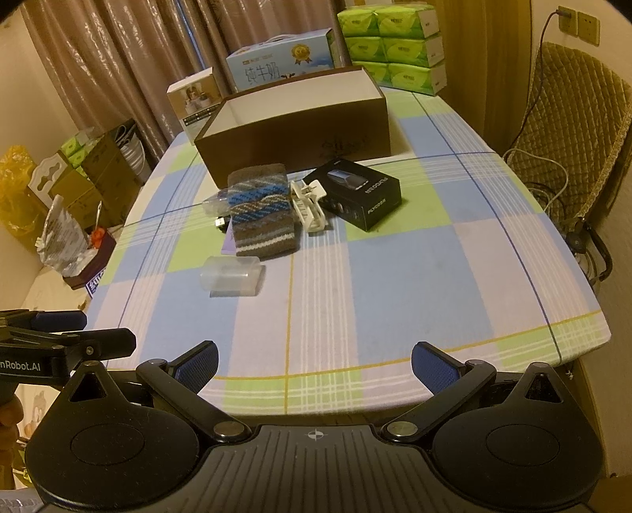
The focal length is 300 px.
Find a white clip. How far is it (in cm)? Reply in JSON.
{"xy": [310, 207], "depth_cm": 41.3}
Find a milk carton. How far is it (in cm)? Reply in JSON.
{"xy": [278, 65], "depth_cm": 61.8}
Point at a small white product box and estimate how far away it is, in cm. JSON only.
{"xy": [194, 98], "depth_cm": 63.6}
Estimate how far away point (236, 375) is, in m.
0.310
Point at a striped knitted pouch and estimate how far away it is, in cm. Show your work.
Pixel: (262, 208)
Opposite edges: (231, 217), (293, 207)
Apparent size = √((293 − 231)² + (217 − 207)²) = 63 px
Physical size ≈ 9.2 cm
Depth = focal length × physical size / apparent size = 300 × 9.2 / 63 = 43.8 cm
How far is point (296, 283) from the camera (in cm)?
37.3
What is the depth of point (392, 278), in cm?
34.6
